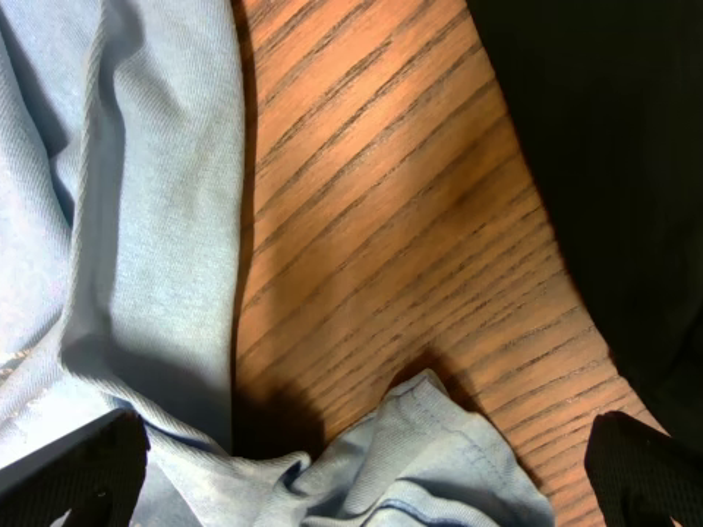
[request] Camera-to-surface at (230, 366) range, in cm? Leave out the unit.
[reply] 17.5
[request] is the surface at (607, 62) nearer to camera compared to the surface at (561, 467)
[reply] Yes.
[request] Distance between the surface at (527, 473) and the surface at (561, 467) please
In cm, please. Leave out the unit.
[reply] 1.2
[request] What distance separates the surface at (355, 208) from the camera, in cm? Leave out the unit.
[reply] 14.9
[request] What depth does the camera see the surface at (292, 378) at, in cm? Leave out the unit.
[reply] 17.1
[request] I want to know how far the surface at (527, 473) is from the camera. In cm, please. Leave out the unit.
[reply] 16.7
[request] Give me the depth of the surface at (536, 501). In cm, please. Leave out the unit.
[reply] 16.9
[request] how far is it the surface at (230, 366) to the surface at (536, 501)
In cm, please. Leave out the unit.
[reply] 12.1
